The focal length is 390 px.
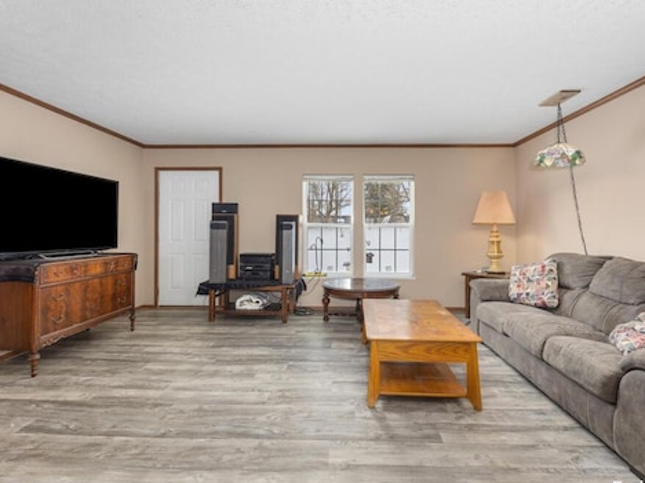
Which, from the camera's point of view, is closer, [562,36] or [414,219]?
[562,36]

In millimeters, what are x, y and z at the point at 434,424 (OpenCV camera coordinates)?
(662, 1067, 2283)

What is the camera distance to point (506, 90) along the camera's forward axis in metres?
3.22

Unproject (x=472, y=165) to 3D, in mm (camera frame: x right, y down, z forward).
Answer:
(2077, -1058, 5218)

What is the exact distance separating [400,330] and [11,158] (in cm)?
343

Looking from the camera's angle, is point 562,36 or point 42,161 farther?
point 42,161

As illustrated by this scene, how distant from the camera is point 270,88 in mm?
3256

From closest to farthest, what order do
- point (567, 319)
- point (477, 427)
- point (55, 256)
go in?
point (477, 427), point (567, 319), point (55, 256)

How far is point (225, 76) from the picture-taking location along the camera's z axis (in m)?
3.01

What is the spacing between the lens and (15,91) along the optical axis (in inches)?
135

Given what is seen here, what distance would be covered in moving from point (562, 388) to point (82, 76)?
162 inches

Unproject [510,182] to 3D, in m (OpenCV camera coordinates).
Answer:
(2.62, -0.83, 5.22)

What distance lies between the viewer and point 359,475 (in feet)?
6.04

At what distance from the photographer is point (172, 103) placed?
12.1 ft

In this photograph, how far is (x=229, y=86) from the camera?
3.21 metres

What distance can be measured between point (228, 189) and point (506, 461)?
4.55m

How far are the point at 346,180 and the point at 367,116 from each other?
151 cm

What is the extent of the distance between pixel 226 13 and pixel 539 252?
4349 millimetres

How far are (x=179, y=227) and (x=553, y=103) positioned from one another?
15.7ft

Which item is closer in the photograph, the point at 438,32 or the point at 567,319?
the point at 438,32

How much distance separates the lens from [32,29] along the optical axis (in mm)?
2353

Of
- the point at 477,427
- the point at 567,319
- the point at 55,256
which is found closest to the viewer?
the point at 477,427

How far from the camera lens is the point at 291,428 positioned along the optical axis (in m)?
2.26
